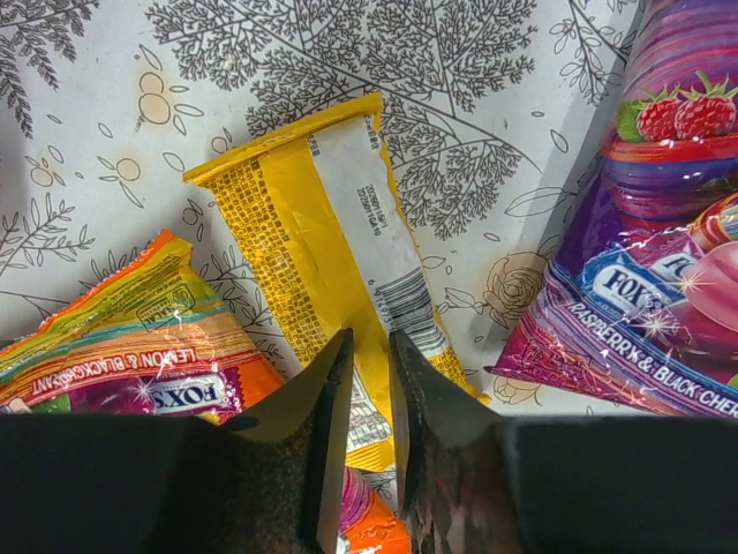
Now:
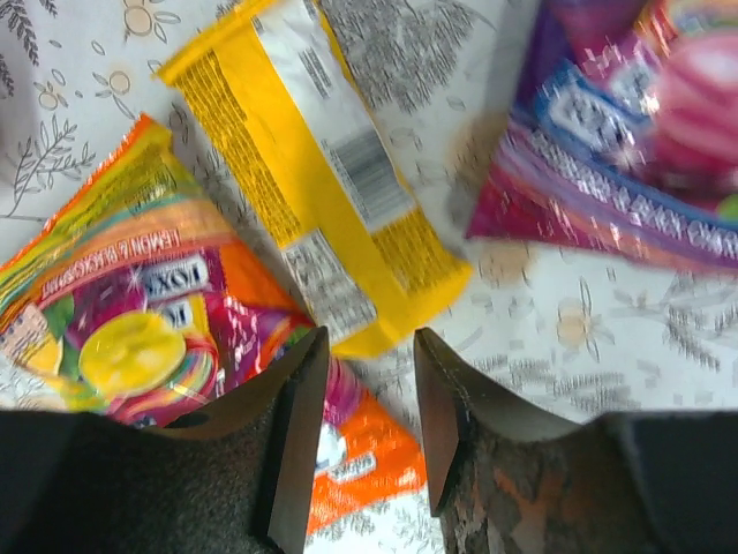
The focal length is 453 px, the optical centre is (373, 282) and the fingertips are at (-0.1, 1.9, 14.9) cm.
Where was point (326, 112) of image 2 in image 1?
[376, 248]
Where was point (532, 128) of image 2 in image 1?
[572, 293]
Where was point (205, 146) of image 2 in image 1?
[224, 246]
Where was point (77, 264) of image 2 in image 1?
[77, 367]
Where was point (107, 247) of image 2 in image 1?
[114, 358]
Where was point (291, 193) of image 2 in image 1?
[326, 320]
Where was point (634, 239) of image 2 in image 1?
[651, 397]
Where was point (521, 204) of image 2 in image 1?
[550, 356]
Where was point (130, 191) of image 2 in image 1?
[143, 302]
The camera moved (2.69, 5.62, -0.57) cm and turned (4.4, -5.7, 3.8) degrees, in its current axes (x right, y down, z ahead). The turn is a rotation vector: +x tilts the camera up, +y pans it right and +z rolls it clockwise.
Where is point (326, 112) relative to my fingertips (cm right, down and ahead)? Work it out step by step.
Same point in image 1: (376, 248)
Lens distortion: small
With the camera's turn undone = (376, 248) rotated by (-4.4, 5.7, -3.8) degrees = (420, 281)
Disparity in y = 281 − 112 = 169 px
Pixels from centre = 281 − 282 = -1 px
Depth = (focal length × move down − pixels from centre × move ahead) / disparity = (453 × 5.62 − (-1) × (-0.57)) / 169 = (2545.86 − 0.57) / 169 = 2545.29 / 169 = 15.1 cm
Right of the camera = (x − centre x) × depth / focal length = (326 − 373) × 15.1 / 453 = -1.6 cm
Down from the camera = (y − centre y) × depth / focal length = (112 − 282) × 15.1 / 453 = -5.7 cm
From the fingertips = (right, down, depth) − fingertips = (-1.6, -5.7, 15.1) − (-0.1, 1.9, 14.9) = (-1.5, -7.6, 0.2) cm
Would closing now pinch that exact spot? no
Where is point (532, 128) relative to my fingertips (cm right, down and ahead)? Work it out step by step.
Same point in image 1: (572, 293)
Lens distortion: small
With the camera's turn undone = (572, 293) rotated by (-4.4, 5.7, -3.8) degrees = (631, 314)
Disparity in y = 314 − 128 = 186 px
Pixels from centre = 314 − 282 = 32 px
Depth = (focal length × move down − pixels from centre × move ahead) / disparity = (453 × 5.62 − 32 × (-0.57)) / 186 = (2545.86 − (-18.24)) / 186 = 2564.1 / 186 = 13.8 cm
Right of the camera = (x − centre x) × depth / focal length = (532 − 373) × 13.8 / 453 = 4.8 cm
Down from the camera = (y − centre y) × depth / focal length = (128 − 282) × 13.8 / 453 = -4.7 cm
From the fingertips = (right, down, depth) − fingertips = (4.8, -4.7, 13.8) − (-0.1, 1.9, 14.9) = (4.9, -6.6, -1.1) cm
Would closing now pinch that exact spot? no
